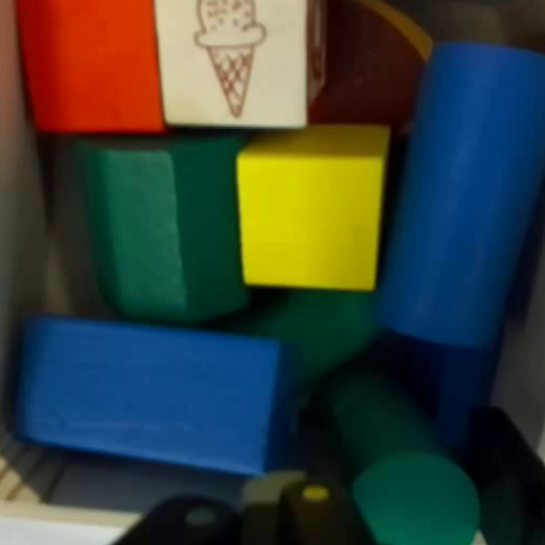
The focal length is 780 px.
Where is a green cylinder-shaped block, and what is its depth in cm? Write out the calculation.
Location: (159, 181)
Opposite edges: (161, 137), (163, 321)
Span in the image = √((163 − 161)² + (321 − 137)²) = 184 px
Real span ≈ 3.8 cm
Distance from the camera = focal length × real span ÷ span in the image = 780 × 3.8 ÷ 184 = 16.1 cm
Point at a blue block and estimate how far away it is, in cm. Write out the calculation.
Location: (145, 393)
Opposite edges: (20, 379), (292, 410)
Span in the image = √((292 − 20)² + (410 − 379)²) = 274 px
Real span ≈ 5.7 cm
Distance from the camera = focal length × real span ÷ span in the image = 780 × 5.7 ÷ 274 = 16.2 cm
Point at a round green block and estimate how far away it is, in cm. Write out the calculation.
Location: (320, 320)
Opposite edges: (287, 293), (325, 374)
Span in the image = √((325 − 287)² + (374 − 293)²) = 89 px
Real span ≈ 2.1 cm
Distance from the camera = focal length × real span ÷ span in the image = 780 × 2.1 ÷ 89 = 18.4 cm
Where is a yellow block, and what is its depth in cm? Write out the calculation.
Location: (310, 171)
Opposite edges: (305, 286), (314, 126)
Span in the image = √((314 − 305)² + (286 − 126)²) = 160 px
Real span ≈ 3.3 cm
Distance from the camera = focal length × real span ÷ span in the image = 780 × 3.3 ÷ 160 = 16.1 cm
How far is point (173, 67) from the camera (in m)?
0.15
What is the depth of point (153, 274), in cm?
16.5
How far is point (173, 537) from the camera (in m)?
0.11
